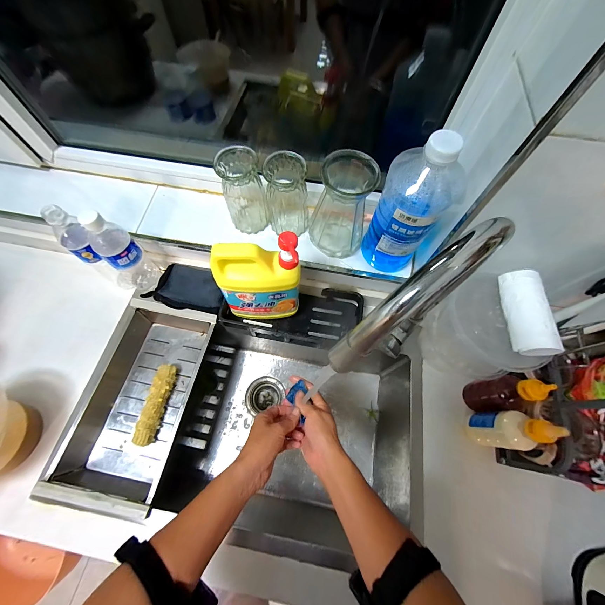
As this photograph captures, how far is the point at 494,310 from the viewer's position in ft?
1.423

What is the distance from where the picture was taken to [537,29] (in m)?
0.291

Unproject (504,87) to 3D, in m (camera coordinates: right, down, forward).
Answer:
(0.267, -0.283, 0.341)

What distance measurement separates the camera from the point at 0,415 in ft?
1.352

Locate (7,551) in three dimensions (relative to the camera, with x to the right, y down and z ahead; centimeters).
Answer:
(-60.6, 51.1, 53.0)

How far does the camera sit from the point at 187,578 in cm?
25.9

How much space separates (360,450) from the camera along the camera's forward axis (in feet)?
2.216

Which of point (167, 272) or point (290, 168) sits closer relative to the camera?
point (290, 168)

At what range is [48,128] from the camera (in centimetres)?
58.9

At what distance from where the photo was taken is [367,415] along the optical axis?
2.319 feet

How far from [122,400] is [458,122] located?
2.699 ft

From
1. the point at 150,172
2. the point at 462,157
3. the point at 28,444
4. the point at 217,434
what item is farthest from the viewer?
the point at 217,434

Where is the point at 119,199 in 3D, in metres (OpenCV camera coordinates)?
(-0.452, -0.255, 0.638)

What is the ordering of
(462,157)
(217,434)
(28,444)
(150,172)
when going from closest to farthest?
(462,157) < (28,444) < (150,172) < (217,434)

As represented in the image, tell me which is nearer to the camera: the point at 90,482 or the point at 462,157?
the point at 462,157

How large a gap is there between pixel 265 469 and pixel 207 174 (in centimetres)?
59.6

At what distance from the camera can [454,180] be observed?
0.340m

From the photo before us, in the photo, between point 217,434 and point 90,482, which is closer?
point 90,482

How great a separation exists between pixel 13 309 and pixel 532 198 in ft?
3.300

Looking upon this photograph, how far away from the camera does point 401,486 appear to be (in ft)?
1.665

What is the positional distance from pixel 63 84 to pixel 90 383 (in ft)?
3.772

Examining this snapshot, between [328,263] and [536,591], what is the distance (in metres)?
0.671

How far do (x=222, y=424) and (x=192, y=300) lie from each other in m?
0.360
